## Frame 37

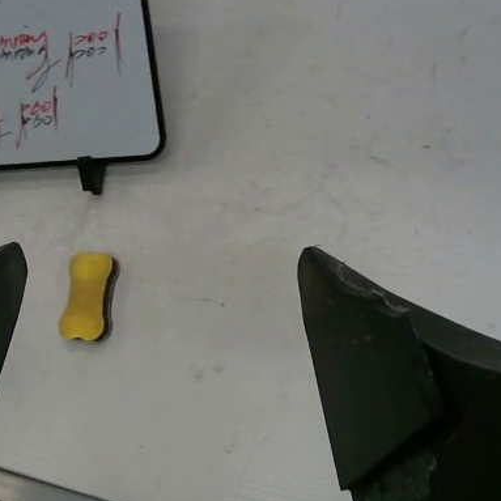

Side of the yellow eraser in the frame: left.
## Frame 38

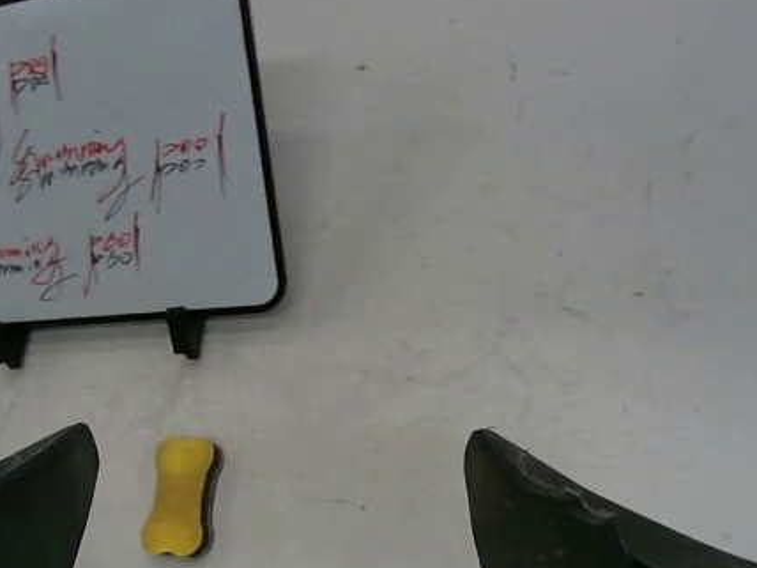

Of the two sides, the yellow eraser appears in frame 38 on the left.
